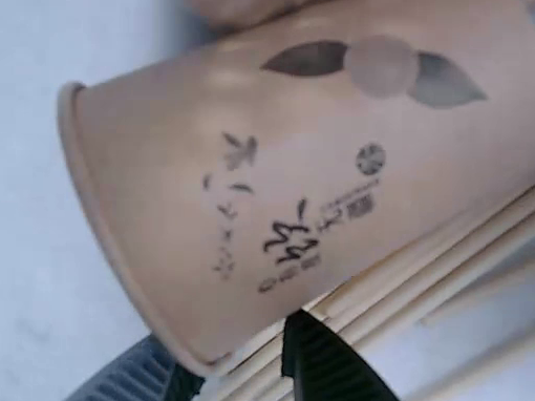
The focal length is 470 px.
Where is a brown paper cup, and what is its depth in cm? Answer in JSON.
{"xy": [249, 170], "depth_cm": 8.9}
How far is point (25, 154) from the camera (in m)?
0.17
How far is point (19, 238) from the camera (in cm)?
18.0
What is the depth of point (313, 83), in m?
0.09
